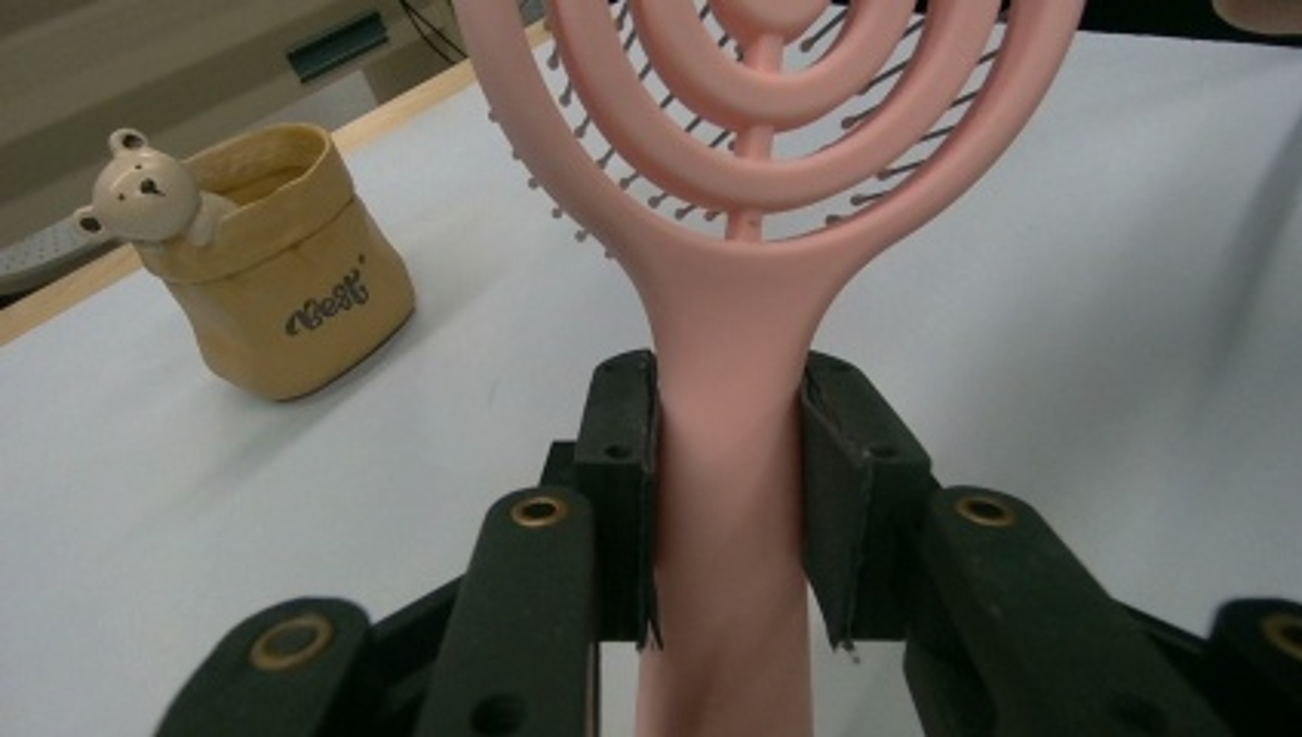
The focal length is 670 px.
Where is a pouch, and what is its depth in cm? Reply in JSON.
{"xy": [287, 259], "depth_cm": 23.3}
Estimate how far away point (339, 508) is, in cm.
22.5
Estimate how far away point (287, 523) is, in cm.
22.4
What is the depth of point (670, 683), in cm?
9.1
